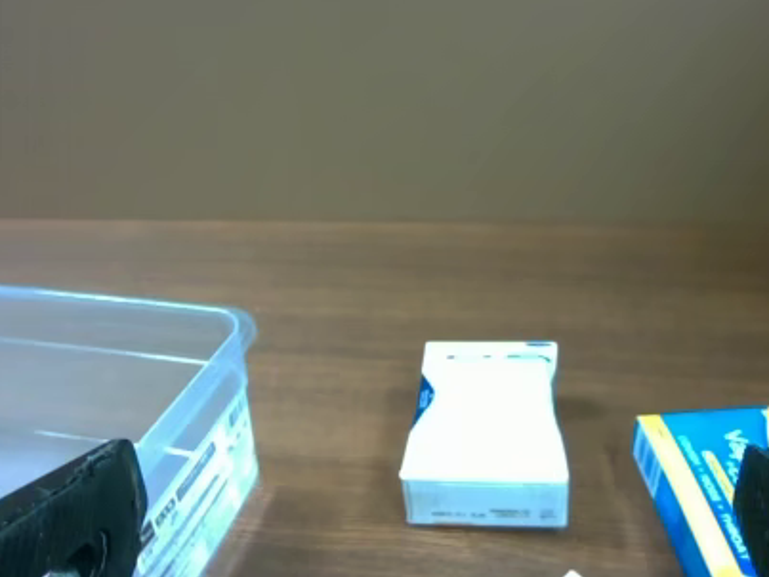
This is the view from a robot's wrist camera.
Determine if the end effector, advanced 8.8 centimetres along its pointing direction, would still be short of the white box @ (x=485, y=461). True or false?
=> True.
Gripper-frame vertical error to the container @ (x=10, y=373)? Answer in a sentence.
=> You'd move 14.5 centimetres down.
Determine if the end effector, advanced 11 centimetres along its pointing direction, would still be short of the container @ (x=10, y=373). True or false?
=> True.
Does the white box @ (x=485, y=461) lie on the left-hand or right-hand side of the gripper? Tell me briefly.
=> Right!
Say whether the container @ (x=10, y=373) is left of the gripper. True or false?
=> True.
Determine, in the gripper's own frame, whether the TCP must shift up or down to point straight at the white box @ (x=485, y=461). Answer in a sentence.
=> Shift down.
